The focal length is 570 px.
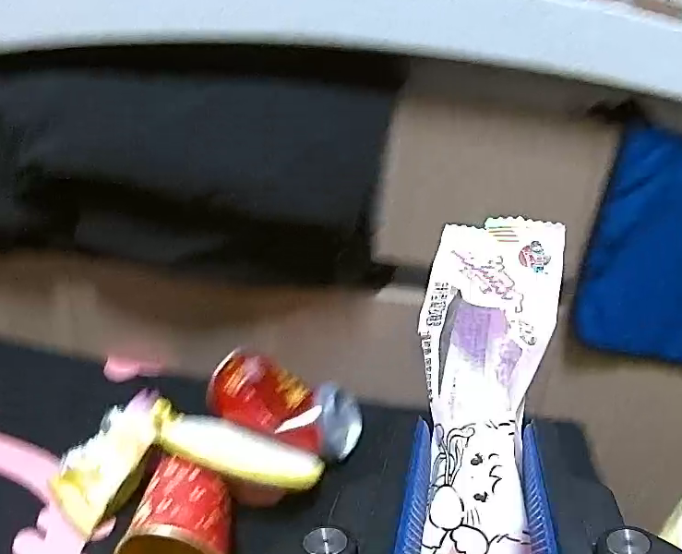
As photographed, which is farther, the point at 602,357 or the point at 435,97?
the point at 602,357

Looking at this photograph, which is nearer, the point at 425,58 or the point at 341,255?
the point at 425,58

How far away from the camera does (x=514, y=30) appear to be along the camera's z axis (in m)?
0.334

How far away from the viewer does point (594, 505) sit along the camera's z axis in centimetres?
8.4

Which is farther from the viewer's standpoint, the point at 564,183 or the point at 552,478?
the point at 564,183

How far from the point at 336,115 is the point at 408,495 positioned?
0.326m

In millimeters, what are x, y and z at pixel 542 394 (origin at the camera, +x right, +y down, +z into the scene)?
(170, 102, 458)

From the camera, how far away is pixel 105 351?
0.512 meters

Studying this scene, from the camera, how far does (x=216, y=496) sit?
31.2 centimetres

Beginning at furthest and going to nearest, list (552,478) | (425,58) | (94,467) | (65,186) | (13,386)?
1. (13,386)
2. (65,186)
3. (425,58)
4. (94,467)
5. (552,478)

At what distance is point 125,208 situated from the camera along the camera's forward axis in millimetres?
415

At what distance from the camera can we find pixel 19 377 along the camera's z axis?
473 millimetres

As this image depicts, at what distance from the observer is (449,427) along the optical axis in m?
0.122

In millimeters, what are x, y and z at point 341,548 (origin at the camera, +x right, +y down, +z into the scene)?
(-2, 40, 78)

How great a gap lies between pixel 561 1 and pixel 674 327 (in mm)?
279

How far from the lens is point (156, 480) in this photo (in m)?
0.311

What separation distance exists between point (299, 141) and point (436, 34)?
11.7cm

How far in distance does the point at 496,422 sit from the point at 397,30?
0.298 meters

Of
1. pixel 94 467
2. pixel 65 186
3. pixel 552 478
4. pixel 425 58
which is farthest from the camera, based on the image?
pixel 65 186

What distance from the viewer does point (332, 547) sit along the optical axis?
7.8cm

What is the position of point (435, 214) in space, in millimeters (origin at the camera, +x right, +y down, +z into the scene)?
(69, -46, 416)

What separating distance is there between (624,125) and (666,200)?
0.068m

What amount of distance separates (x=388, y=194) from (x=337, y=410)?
0.160 m
